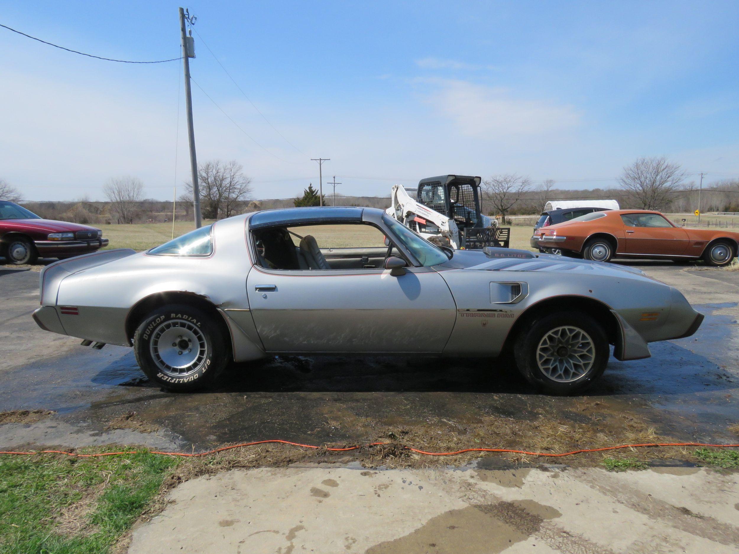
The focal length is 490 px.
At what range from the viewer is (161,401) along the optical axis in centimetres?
384

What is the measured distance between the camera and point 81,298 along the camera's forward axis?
395 centimetres

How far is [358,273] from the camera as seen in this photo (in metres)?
3.84

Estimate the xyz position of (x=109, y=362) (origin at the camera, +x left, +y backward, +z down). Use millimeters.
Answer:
(2580, -4863, 855)

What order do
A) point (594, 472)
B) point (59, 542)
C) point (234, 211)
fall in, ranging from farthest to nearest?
point (234, 211) → point (594, 472) → point (59, 542)

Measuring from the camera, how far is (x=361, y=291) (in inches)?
148

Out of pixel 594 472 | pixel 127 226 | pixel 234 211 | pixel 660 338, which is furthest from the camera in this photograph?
pixel 234 211

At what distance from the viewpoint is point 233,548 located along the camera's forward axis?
2117 mm

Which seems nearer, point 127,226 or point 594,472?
point 594,472

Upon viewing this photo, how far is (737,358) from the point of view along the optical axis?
4.88 meters

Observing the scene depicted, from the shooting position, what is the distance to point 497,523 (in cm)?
228

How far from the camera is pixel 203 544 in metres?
2.14

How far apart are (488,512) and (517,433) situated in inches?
37.2

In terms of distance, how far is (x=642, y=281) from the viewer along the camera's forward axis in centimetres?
390

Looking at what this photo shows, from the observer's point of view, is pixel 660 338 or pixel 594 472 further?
pixel 660 338

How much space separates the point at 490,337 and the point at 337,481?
172 centimetres

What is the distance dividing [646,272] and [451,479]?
37.1 ft

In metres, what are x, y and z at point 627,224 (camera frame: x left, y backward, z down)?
(-6.85, -13.02, -1.41)

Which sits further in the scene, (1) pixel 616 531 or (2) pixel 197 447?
(2) pixel 197 447

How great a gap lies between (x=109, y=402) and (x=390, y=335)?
2.26m

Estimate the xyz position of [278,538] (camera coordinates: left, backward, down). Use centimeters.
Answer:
(40, -218, 116)

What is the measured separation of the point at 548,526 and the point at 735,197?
86.2 meters

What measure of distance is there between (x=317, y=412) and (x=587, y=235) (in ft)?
37.6
